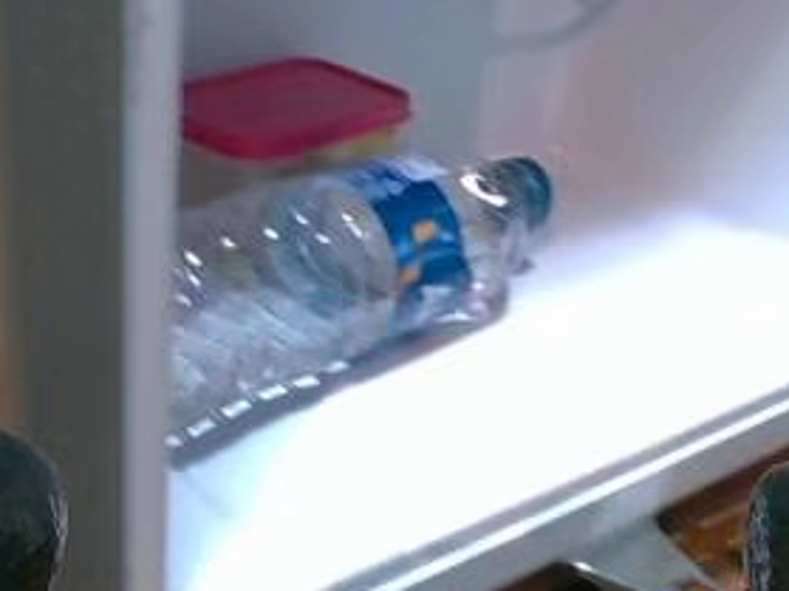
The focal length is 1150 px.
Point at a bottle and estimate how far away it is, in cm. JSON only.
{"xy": [337, 281], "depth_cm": 35.4}
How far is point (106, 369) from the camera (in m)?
0.217
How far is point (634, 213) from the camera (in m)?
0.526
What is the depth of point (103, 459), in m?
0.228
